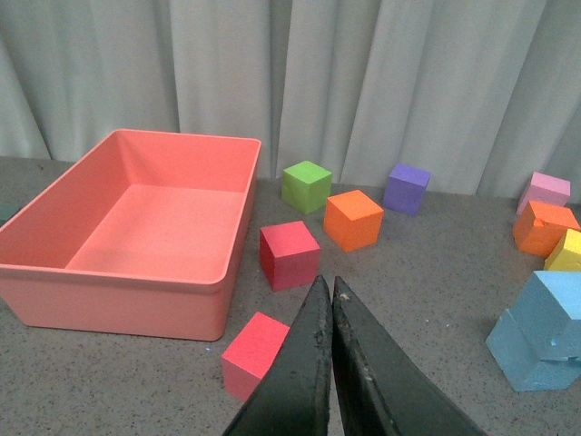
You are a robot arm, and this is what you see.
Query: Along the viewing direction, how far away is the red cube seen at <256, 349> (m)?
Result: 0.32 m or so.
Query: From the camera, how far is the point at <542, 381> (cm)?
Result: Depth: 36 cm.
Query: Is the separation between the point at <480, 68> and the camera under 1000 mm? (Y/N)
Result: Y.
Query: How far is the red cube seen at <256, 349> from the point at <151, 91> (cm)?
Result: 51 cm or so.
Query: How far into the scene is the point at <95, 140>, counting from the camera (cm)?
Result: Somewhere near 71 cm.
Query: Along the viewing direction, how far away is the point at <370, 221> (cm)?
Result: Somewhere near 52 cm.
